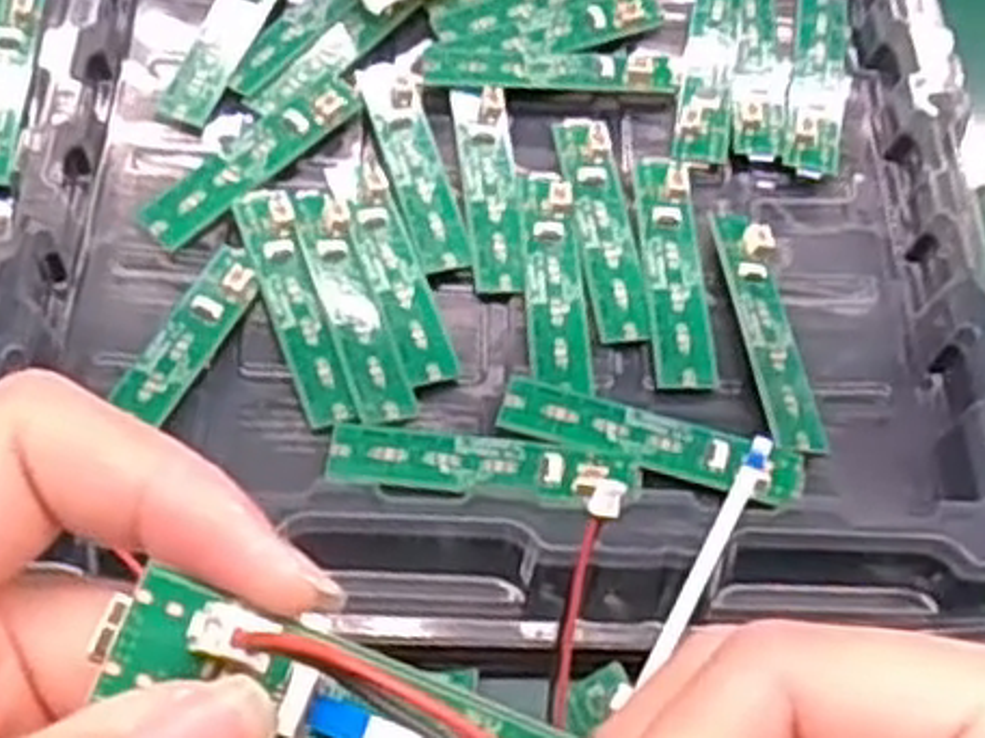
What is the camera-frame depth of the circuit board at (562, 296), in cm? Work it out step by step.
Opposite edges: (548, 172), (562, 386)
Physical size across the view ≈ 6.5 cm
Apparent size = √((562 - 548)² + (386 - 172)²) = 214 px
Focal length ≈ 1360 px
Distance from the camera = focal length × physical size / apparent size = 1360 × 6.5 / 214 = 41.3 cm
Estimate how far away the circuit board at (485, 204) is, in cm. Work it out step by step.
Opposite edges: (477, 89), (504, 295)
Physical size across the view ≈ 6.5 cm
Apparent size = √((504 - 477)² + (295 - 89)²) = 208 px
Distance from the camera = focal length × physical size / apparent size = 1360 × 6.5 / 208 = 42.5 cm
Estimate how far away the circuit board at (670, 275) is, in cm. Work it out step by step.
Opposite edges: (661, 157), (687, 391)
Physical size across the view ≈ 7.1 cm
Apparent size = √((687 - 661)² + (391 - 157)²) = 235 px
Distance from the camera = focal length × physical size / apparent size = 1360 × 7.1 / 235 = 41.1 cm
